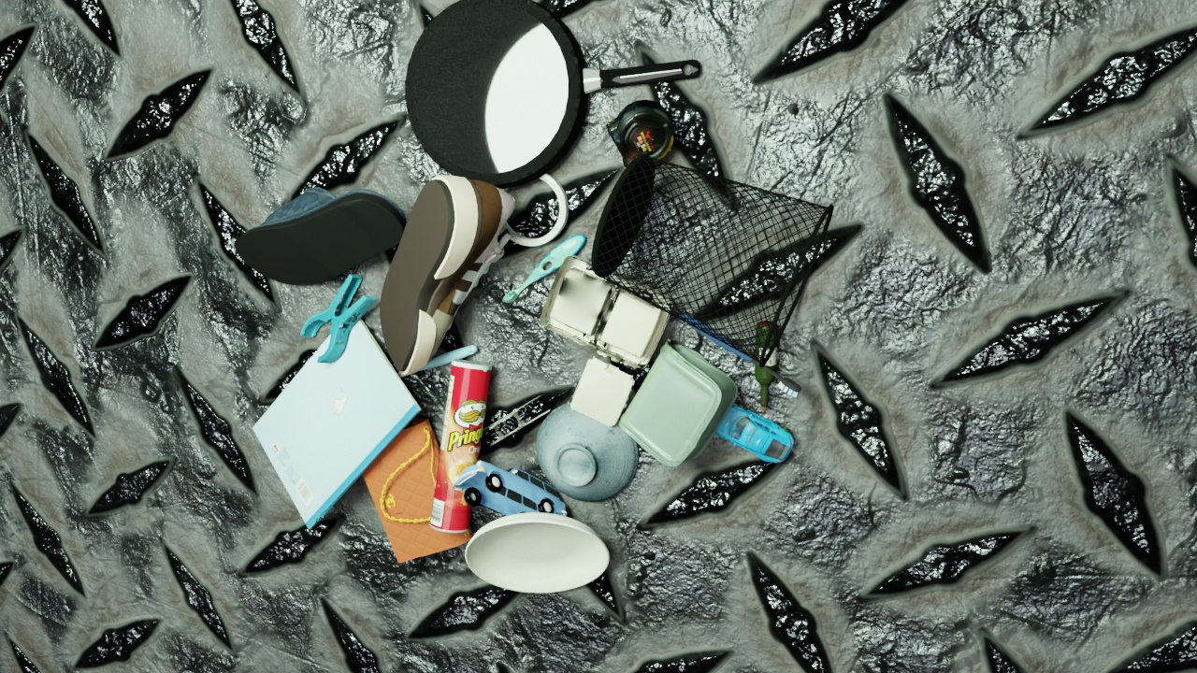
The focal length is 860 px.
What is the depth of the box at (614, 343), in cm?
104.2
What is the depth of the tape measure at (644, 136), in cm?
97.3
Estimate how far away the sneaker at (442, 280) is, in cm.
105.6
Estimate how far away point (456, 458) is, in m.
1.071
